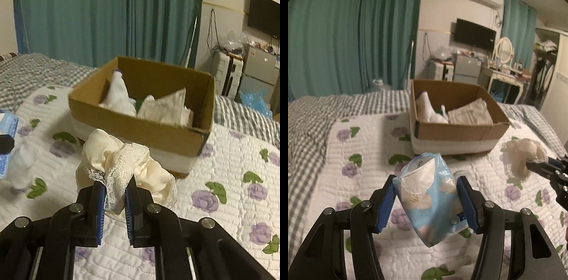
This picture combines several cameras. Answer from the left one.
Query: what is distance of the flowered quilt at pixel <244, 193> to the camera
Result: Around 27 cm
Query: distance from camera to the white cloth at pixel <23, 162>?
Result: Around 16 cm
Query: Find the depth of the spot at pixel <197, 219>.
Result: Around 23 cm
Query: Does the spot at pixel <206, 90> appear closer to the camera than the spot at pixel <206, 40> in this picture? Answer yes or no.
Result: Yes
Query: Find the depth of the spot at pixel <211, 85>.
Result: Around 33 cm
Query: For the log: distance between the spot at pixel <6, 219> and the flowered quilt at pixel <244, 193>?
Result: Around 39 cm
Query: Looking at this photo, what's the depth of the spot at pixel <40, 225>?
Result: Around 6 cm
